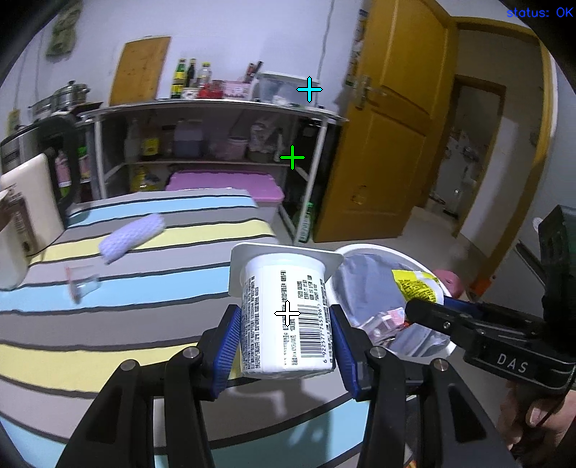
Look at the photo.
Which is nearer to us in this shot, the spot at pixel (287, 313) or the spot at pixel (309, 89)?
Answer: That's the spot at pixel (287, 313).
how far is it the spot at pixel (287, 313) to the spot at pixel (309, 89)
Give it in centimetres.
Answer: 113.2 centimetres
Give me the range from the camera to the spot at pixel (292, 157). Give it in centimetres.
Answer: 117.0 centimetres, roughly.
